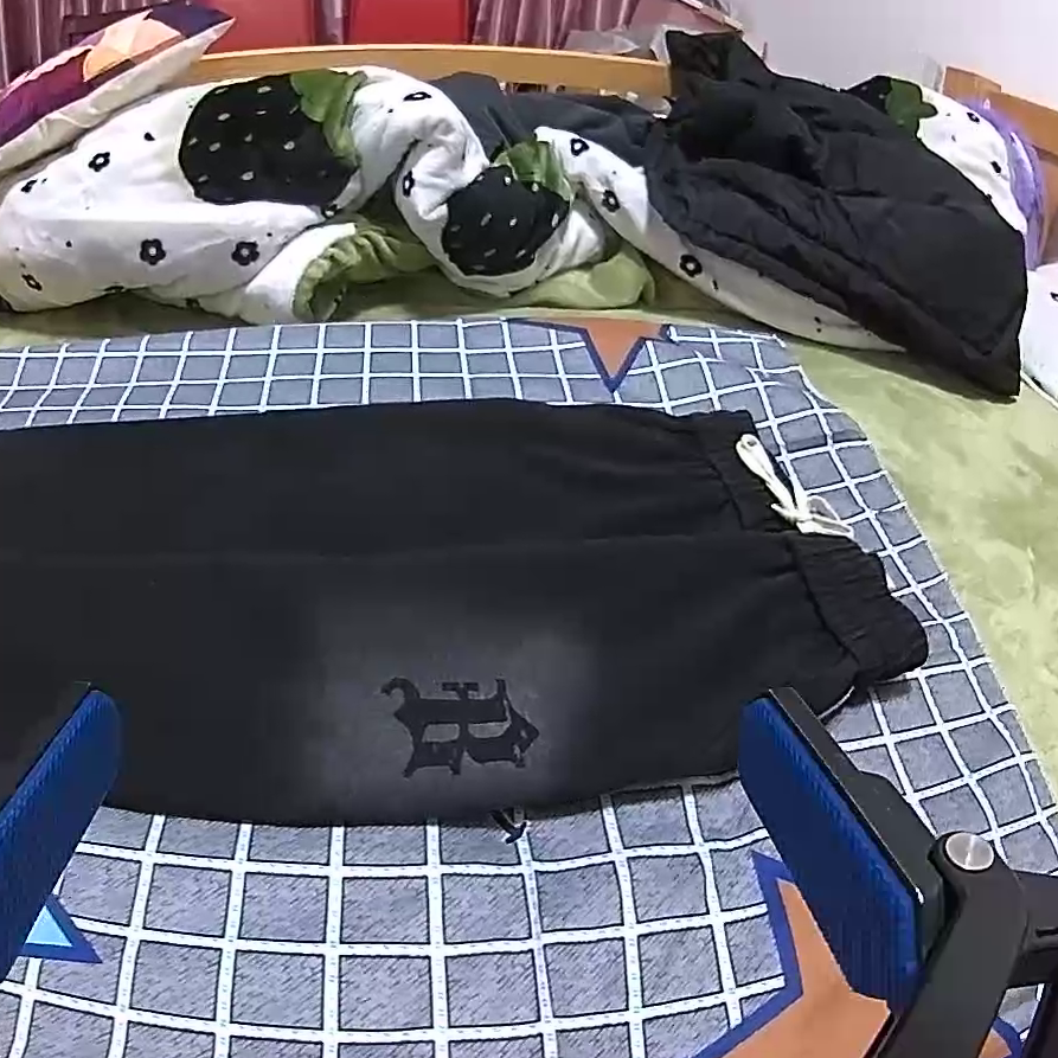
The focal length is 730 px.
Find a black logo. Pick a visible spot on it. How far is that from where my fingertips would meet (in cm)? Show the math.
Where the fingertips would meet: pixel (434, 684), depth: about 12.9 cm
Black logo: pixel (462, 725), depth: about 33.3 cm
Ahead = object depth - fingertip depth = 33.3 - 12.9 = 20.4 cm
Right of the fingertips: about 1.5 cm
Down from the fingertips: about 7.8 cm
Total distance = sqrt(ahead^2 + right^2 + down^2) = sqrt(20.4^2 + 1.5^2 + 7.8^2) = 21.9 cm
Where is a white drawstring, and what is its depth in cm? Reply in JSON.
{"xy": [793, 493], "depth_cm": 45.7}
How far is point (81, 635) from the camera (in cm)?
35.8
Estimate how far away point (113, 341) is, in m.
0.65
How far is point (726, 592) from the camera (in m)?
0.39
